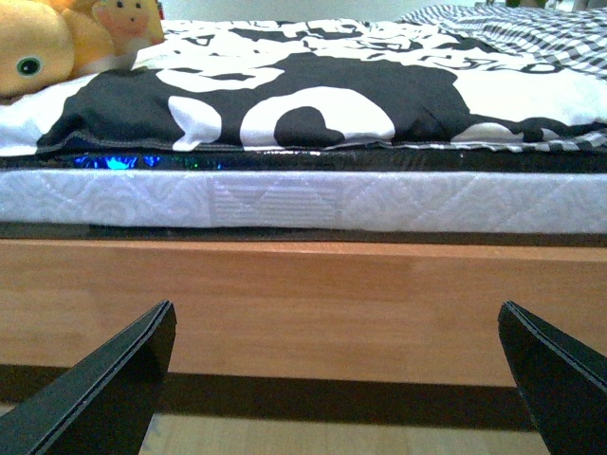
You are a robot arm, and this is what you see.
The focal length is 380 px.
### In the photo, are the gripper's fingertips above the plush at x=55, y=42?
No.

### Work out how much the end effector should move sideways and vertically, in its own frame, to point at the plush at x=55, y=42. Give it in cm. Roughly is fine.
22 centimetres to the left, then 5 centimetres up.

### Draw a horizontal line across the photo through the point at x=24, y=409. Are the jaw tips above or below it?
Above.

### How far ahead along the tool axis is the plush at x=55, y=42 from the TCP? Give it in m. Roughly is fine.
Roughly 0.29 metres.

